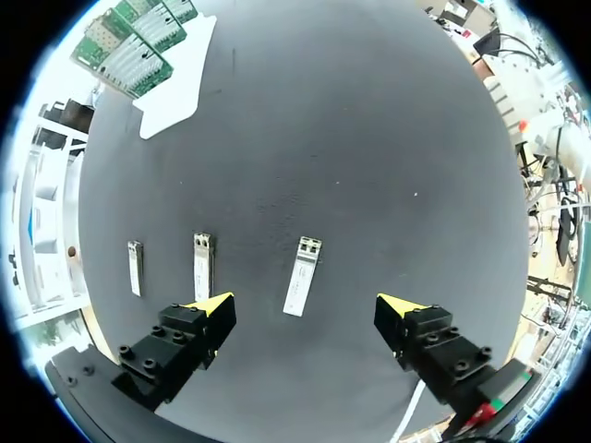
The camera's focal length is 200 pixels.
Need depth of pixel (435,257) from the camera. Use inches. Around 5.1 inches.
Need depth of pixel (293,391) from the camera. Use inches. Around 5.2 inches.
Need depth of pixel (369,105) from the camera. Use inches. Around 5.2 inches.
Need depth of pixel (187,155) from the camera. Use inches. Around 5.5 inches.
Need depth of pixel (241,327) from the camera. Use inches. Around 5.4 inches.
